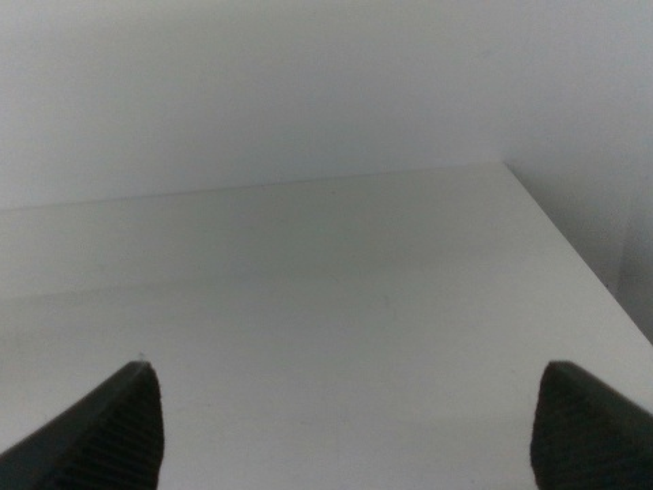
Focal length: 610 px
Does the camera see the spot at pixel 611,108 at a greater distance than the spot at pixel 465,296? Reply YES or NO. YES
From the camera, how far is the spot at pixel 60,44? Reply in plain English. The spot at pixel 60,44 appears at a camera distance of 552 mm.
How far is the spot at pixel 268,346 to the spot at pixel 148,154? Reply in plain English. The straight-line distance between the spot at pixel 268,346 and the spot at pixel 148,154 is 293 mm.
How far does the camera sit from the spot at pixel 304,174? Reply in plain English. The depth at the spot at pixel 304,174 is 633 mm.
